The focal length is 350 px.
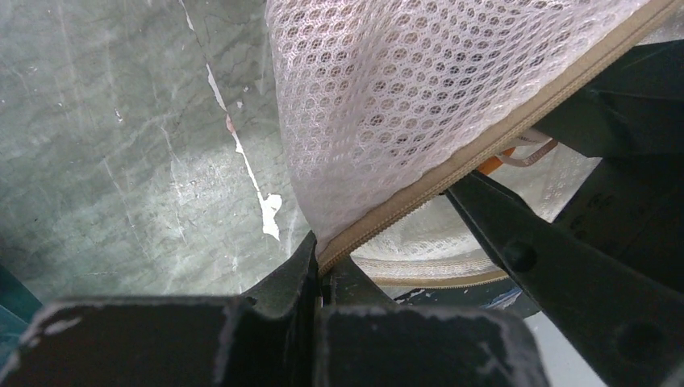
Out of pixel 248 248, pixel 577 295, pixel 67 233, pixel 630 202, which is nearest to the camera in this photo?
pixel 577 295

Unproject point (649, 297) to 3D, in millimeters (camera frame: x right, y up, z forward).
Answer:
(62, -20, 69)

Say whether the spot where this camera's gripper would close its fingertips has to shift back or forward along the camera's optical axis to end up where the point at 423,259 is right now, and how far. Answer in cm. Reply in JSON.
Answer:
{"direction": "forward", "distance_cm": 2.2}

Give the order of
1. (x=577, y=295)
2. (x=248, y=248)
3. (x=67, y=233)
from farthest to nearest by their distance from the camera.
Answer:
(x=248, y=248) → (x=67, y=233) → (x=577, y=295)

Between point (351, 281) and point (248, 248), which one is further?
point (248, 248)

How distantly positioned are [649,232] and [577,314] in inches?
1.61

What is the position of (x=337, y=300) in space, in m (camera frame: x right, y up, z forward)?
(-0.001, -0.023, 0.077)

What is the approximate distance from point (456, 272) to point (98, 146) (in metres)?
0.190

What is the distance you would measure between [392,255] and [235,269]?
0.116 meters

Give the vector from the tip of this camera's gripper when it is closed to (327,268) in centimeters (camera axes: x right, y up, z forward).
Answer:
(0.2, -0.3, -5.0)

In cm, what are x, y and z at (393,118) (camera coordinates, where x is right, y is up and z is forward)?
(1.3, 2.0, 8.9)

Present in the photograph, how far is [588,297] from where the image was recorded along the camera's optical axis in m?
0.078

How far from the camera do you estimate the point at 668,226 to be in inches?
3.64

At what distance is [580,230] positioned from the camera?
0.121 metres

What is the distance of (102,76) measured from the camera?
0.531 feet

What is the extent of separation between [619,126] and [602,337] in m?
0.063

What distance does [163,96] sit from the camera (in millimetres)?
174

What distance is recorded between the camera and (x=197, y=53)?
0.171 m

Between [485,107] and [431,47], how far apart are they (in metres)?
0.021

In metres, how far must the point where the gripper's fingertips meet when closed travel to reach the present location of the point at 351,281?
0.061

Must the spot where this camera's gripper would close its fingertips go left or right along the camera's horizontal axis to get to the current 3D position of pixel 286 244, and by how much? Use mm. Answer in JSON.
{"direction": "left", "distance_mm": 31}

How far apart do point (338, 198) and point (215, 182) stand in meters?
0.130

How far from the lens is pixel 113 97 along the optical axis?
16.7 centimetres

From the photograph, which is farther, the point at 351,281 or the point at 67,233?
the point at 67,233

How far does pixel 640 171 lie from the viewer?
0.111m

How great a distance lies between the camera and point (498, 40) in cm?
8.5
